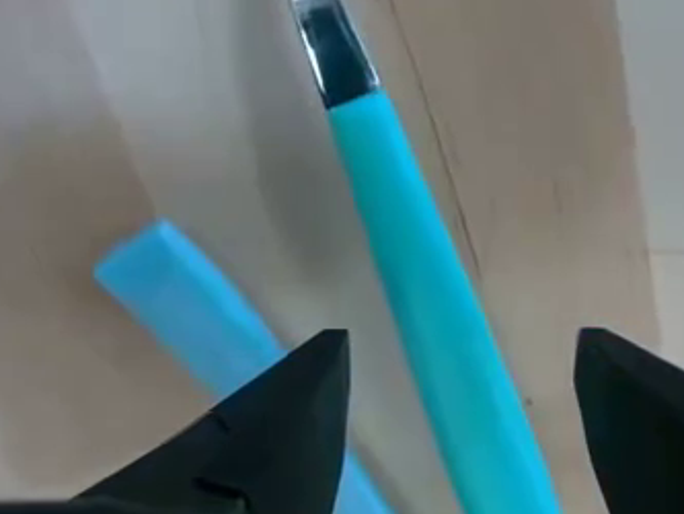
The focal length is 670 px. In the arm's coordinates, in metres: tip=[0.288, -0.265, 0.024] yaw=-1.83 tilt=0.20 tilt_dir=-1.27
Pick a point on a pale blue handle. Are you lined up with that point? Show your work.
Pale blue handle: pixel (206, 329)
Spot straight below the gripper: (458, 327)
Error right in the image ≈ -0.047 m
Error up in the image ≈ 0.000 m
Image right, in the arm's axes = (cos(yaw), sin(yaw)) = (cos(-1.83), sin(-1.83)) = (-0.256, -0.967)
Image up, in the arm's axes = (-sin(yaw), cos(yaw)) = (0.967, -0.256)
Move = error right * image right + error up * image up = -0.047 * (-0.256, -0.967) + 0.000 * (0.967, -0.256) = (0.012, 0.045) m
New position = tip + move = (0.288, -0.265) + (0.012, 0.045) = (0.300, -0.220) m
Distance to move = sqrt(0.012^2 + 0.045^2) = 0.047 m
Lined up (within 0.02 m)? 0.047 >= 0.02, so no
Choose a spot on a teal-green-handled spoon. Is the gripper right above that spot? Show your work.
Teal-green-handled spoon: pixel (430, 329)
Spot straight below the gripper: (458, 327)
Error right in the image ≈ -0.005 m
Error up in the image ≈ 0.000 m
Image right, in the arm's axes = (cos(yaw), sin(yaw)) = (cos(-1.83), sin(-1.83)) = (-0.256, -0.967)
Image up, in the arm's axes = (-sin(yaw), cos(yaw)) = (0.967, -0.256)
Move = error right * image right + error up * image up = -0.005 * (-0.256, -0.967) + 0.000 * (0.967, -0.256) = (0.001, 0.005) m
New position = tip + move = (0.288, -0.265) + (0.001, 0.005) = (0.289, -0.260) m
Distance to move = sqrt(0.001^2 + 0.005^2) = 0.005 m
Lined up (within 0.02 m)? 0.005 < 0.02, so yes
